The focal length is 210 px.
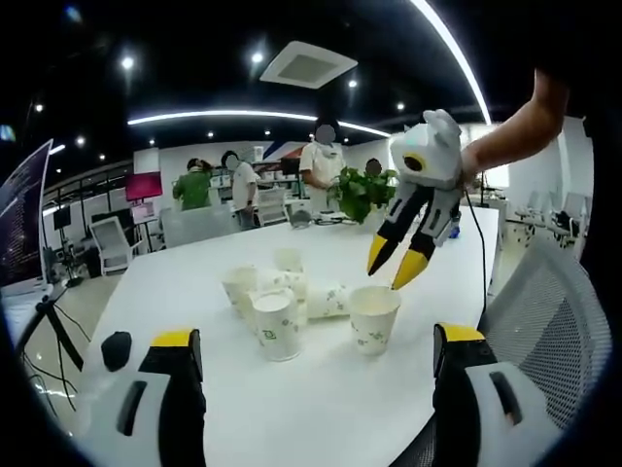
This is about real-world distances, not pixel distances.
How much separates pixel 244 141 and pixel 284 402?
21.125 ft

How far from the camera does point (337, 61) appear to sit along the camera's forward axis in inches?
74.08

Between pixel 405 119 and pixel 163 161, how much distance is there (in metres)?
6.487

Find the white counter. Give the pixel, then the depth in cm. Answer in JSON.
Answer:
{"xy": [321, 409], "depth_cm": 16.8}

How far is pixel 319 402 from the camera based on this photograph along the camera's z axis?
179mm

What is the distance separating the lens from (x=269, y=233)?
1.122 meters

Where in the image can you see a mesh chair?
(549,331)

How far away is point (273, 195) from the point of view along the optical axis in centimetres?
333.7

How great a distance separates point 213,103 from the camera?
2937 millimetres

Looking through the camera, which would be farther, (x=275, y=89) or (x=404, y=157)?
(x=275, y=89)

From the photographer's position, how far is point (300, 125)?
5.554m

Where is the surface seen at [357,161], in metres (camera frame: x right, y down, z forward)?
(1.400, -2.375, 6.544)

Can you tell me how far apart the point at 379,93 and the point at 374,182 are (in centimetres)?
387.5

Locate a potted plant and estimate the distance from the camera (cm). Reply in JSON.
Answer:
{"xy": [362, 193], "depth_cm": 82.8}

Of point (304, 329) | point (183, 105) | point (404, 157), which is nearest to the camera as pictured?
point (404, 157)

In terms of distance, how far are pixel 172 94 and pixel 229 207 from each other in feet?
9.540

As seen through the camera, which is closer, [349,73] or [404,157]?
[404,157]

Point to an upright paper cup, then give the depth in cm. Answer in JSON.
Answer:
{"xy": [373, 317], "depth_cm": 21.8}

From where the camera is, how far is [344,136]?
5.934 meters

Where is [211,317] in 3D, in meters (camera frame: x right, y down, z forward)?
(-0.215, 0.175, 0.358)

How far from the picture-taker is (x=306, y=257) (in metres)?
0.686
